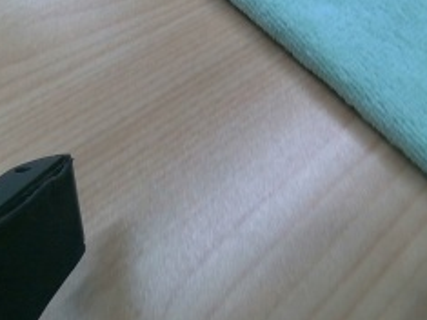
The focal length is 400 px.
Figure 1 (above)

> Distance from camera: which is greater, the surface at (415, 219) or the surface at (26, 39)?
The surface at (26, 39)
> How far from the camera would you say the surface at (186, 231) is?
0.112 meters
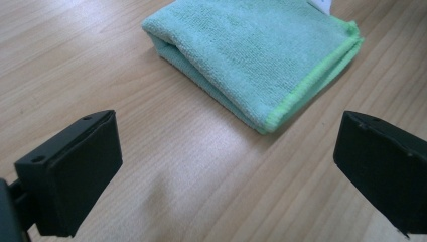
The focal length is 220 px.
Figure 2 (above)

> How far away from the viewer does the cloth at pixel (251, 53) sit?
0.146 meters
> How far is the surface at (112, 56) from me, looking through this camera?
0.174 meters
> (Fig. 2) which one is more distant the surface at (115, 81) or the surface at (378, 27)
The surface at (378, 27)
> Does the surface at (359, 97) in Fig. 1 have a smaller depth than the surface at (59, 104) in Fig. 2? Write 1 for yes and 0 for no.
1
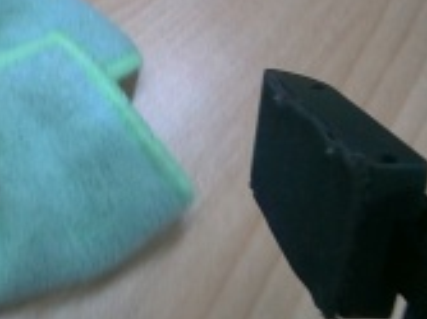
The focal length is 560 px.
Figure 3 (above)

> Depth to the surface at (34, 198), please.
0.156 meters
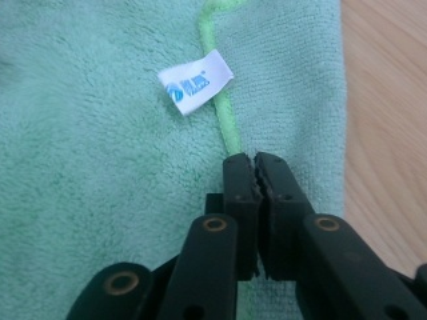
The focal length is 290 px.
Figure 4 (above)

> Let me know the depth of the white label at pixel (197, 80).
0.112 meters
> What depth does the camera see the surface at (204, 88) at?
0.110 meters
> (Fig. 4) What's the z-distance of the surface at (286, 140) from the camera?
0.099 meters
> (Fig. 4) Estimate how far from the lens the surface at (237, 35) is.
0.128 meters
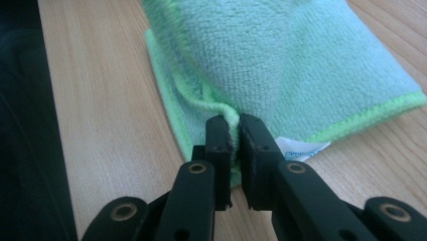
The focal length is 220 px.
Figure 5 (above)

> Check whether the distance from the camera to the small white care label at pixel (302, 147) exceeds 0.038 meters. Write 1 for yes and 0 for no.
1
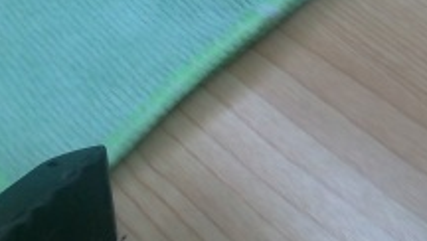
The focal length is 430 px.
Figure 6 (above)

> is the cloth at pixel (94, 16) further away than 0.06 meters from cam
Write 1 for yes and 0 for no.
1
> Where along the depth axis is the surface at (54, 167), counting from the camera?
0.079 meters
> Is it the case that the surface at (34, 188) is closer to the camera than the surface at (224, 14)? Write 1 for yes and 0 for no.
1
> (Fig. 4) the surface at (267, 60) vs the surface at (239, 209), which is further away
The surface at (267, 60)
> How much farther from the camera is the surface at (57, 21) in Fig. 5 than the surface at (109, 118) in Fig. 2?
0.113 meters
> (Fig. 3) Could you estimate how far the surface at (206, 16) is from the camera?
0.218 meters
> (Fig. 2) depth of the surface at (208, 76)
0.144 meters
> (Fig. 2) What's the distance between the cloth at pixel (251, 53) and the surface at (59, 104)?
0.139 meters
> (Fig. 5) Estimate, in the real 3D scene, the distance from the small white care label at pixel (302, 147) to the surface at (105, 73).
0.141 meters
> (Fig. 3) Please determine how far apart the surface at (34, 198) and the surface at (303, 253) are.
0.088 meters
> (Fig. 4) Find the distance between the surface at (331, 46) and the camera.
0.111 meters
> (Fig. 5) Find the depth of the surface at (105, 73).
0.158 meters
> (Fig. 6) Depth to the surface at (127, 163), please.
0.121 meters
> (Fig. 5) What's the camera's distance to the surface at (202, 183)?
0.063 meters
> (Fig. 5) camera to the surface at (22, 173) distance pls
0.137 meters
